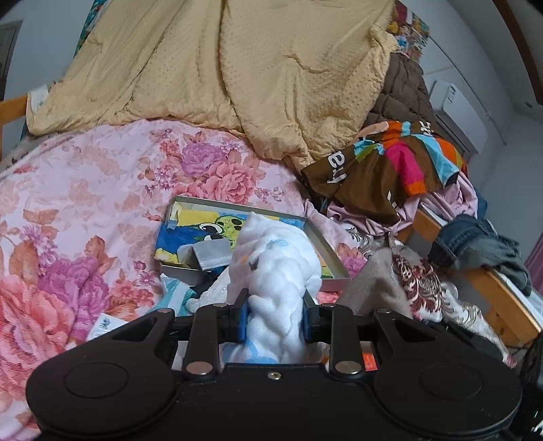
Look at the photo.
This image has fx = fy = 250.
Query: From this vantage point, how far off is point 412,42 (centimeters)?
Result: I'd estimate 108.9 centimeters.
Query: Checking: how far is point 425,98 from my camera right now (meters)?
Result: It's about 0.897 meters away.
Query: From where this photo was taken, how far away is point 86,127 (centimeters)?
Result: The camera is 50.1 centimeters from point 86,127.
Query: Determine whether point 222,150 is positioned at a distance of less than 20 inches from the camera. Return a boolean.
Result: False
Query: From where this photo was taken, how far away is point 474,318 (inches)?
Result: Around 15.6 inches.
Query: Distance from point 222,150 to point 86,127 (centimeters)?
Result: It's about 41.4 centimeters.
